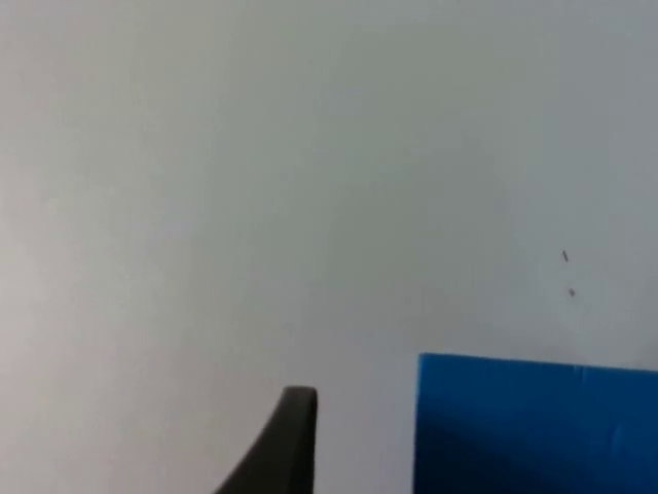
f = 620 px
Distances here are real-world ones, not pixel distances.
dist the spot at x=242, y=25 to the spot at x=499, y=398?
As the crow flies, the spot at x=242, y=25 to the spot at x=499, y=398 is 152 millimetres.
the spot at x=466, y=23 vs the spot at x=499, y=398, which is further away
Depth comparison of the spot at x=466, y=23 and the spot at x=499, y=398: the farther is the spot at x=466, y=23.
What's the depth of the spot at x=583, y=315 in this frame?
The range from the camera to the spot at x=583, y=315 is 173 millimetres.
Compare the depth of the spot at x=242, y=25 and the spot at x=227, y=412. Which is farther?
Measured from the camera, the farther of the spot at x=242, y=25 and the spot at x=227, y=412 is the spot at x=242, y=25.
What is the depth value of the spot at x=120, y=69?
The range from the camera to the spot at x=120, y=69 is 216 millimetres.
